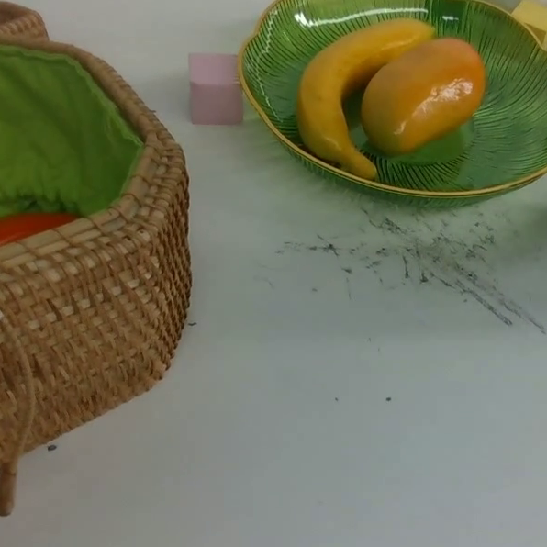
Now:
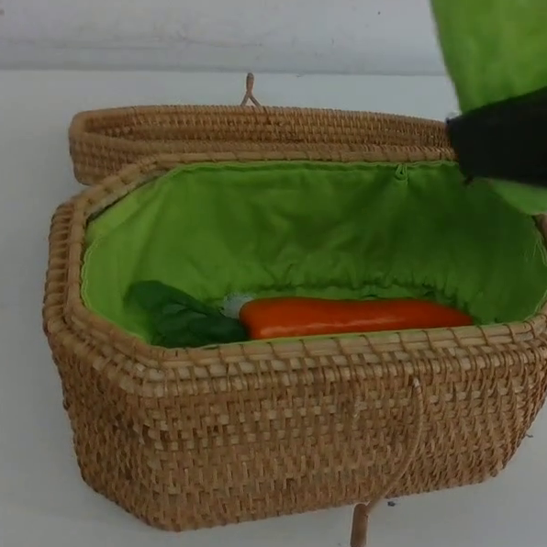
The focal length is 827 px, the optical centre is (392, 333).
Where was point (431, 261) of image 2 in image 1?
[16, 166]
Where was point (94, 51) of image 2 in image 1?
out of view
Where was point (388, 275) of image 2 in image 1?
out of view
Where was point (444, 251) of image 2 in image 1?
[24, 151]
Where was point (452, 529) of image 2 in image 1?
[131, 447]
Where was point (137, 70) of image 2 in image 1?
out of view
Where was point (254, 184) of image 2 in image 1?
out of view
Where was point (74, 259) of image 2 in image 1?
out of view
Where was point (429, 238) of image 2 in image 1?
[0, 141]
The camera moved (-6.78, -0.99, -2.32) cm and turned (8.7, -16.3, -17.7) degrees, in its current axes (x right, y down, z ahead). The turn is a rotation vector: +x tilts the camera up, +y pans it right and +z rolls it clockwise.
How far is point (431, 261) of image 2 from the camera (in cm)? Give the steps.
Match in image 1: (16, 166)
Lens distortion: small
With the camera's turn undone = (16, 166) rotated by (-8.7, 16.3, 17.7) degrees = (318, 239)
Disparity in x = 318 - 431 = -113 px
Pixels from centre = 318 - 392 = -74 px
Depth = (focal length × move right - pixels from centre × move ahead) / disparity = (827 × (-6.78) - (-74) × (-2.32)) / (-113) = (-5607.06 - 171.68) / (-113) = -5778.74 / (-113) = 51.1 cm
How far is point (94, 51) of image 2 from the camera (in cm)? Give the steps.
Match in image 1: out of view, so can't triangulate
Estimated depth ≈ 72.2 cm
